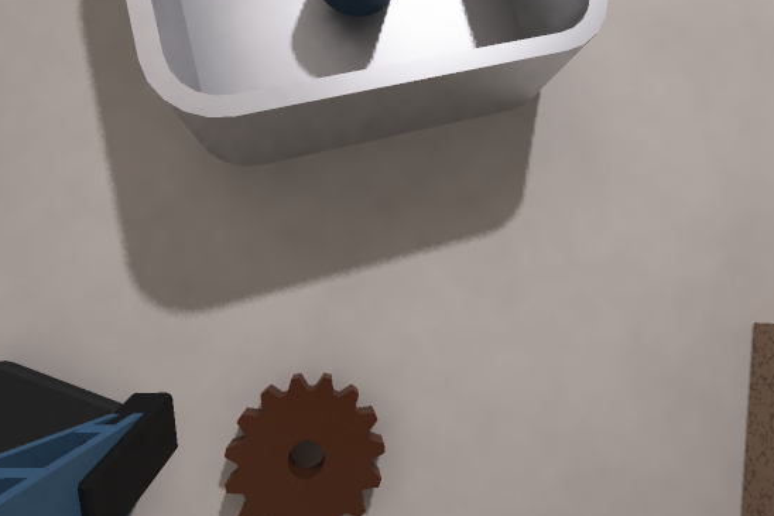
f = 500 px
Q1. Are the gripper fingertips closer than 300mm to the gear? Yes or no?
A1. Yes

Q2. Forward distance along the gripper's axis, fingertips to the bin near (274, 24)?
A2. 155mm

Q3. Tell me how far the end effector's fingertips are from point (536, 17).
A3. 191mm

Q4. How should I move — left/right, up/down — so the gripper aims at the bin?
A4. Left 79mm, then up 89mm

